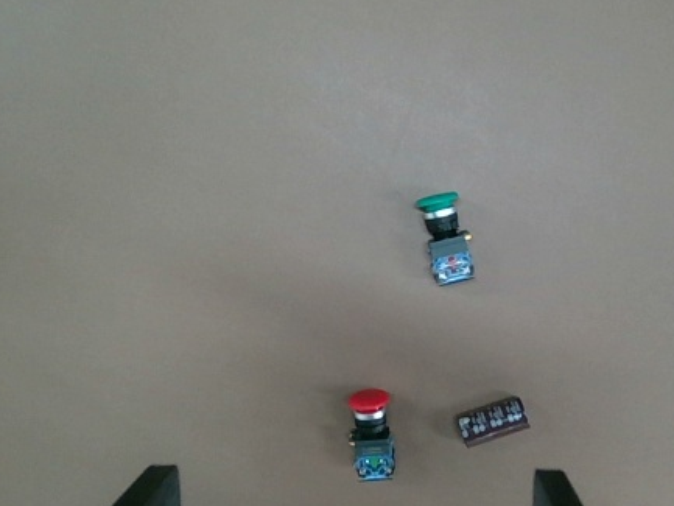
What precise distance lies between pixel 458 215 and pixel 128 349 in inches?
13.26

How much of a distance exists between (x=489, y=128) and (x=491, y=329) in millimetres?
184

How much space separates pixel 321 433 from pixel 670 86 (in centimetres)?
45.4

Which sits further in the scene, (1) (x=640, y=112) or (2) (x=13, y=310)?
(2) (x=13, y=310)

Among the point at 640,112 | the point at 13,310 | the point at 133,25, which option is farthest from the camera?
the point at 13,310

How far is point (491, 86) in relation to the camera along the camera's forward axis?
1.743 ft

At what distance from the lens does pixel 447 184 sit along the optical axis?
21.39 inches

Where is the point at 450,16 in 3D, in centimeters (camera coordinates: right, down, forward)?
(10.2, -21.1, 53.1)

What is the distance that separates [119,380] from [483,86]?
439mm

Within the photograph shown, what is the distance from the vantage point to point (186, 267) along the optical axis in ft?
1.91

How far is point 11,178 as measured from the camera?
0.59 metres

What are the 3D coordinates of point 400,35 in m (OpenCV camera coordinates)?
(0.058, -0.195, 0.538)

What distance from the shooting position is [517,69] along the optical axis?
0.53 metres

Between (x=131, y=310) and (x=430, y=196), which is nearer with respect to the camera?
(x=430, y=196)

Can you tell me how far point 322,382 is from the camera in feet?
1.88

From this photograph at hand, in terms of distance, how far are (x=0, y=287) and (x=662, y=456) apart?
0.65 meters

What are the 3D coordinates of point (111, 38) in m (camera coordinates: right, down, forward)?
(-0.203, -0.195, 0.572)

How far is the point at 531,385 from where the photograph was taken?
0.55 metres

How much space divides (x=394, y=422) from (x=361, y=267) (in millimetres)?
152

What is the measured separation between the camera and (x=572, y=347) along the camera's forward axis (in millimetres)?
540

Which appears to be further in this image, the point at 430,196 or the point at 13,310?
the point at 13,310

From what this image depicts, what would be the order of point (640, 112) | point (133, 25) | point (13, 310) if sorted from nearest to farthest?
point (640, 112) → point (133, 25) → point (13, 310)

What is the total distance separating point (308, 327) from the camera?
0.57 metres
